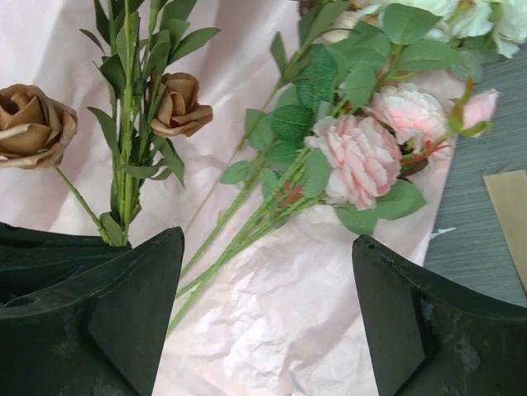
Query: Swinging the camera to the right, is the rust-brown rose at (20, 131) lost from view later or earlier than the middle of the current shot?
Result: Earlier
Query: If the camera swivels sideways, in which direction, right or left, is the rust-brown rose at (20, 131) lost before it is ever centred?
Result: Right
